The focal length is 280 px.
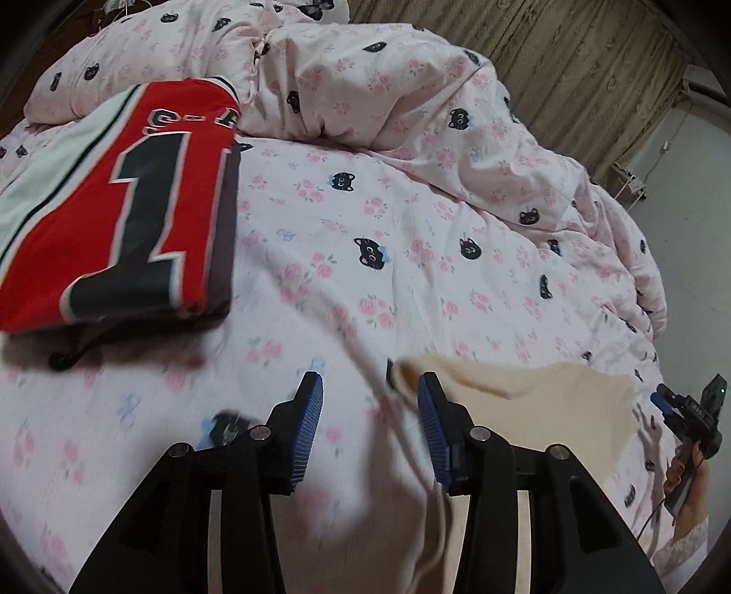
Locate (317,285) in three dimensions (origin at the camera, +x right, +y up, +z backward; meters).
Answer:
(-0.031, 0.015, -0.177)

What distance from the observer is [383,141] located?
331mm

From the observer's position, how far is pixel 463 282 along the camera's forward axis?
0.268 m

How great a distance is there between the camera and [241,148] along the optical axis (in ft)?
0.857

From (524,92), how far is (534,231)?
69.19 inches

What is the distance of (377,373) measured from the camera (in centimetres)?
16.3

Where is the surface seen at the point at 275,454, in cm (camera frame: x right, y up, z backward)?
(-2.6, -4.2, -7.0)

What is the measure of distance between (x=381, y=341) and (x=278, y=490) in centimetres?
13.3

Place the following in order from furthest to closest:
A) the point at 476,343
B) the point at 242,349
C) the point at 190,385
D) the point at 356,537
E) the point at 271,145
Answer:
the point at 271,145 → the point at 476,343 → the point at 242,349 → the point at 190,385 → the point at 356,537

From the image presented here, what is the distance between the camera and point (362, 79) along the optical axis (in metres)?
0.235

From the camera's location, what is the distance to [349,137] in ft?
1.045

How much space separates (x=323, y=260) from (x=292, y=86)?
25.0cm

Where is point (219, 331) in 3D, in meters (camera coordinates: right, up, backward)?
(-0.085, -0.013, -0.146)

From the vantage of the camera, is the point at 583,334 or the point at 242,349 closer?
the point at 242,349

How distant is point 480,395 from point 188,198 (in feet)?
0.687

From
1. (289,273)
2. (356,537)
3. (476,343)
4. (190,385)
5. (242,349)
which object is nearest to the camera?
(356,537)

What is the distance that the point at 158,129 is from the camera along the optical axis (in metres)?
0.109

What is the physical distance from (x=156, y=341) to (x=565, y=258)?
0.502m

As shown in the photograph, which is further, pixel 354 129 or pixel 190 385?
pixel 354 129

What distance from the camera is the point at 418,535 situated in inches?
4.31

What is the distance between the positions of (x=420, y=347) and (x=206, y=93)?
263 millimetres

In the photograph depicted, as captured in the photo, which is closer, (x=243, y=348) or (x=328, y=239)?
(x=243, y=348)

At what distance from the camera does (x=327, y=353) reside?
16.5 centimetres
